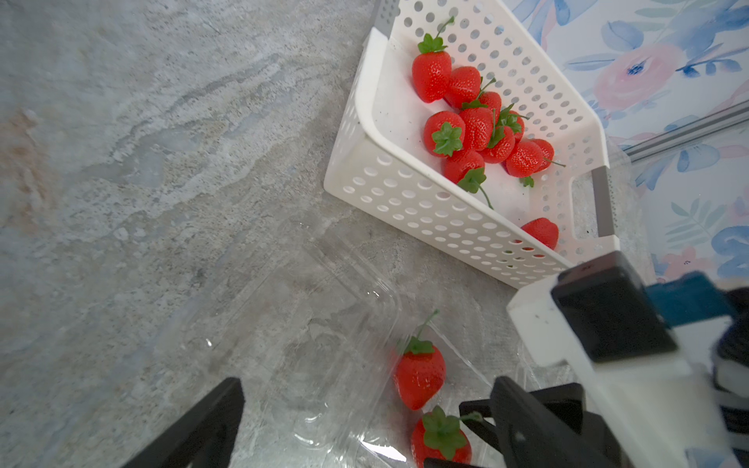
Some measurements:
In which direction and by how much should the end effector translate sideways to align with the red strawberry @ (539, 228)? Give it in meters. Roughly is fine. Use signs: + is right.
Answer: 0.20
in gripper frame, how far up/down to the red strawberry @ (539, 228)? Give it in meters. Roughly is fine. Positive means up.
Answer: -0.04
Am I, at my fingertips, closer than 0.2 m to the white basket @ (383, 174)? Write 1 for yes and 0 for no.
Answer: 1
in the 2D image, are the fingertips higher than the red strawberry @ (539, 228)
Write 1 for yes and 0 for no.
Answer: 0
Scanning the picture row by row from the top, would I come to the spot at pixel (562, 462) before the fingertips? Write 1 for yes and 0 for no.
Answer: 0
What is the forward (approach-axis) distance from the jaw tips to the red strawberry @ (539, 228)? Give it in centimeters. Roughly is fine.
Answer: 21
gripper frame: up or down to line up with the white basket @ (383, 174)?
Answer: up
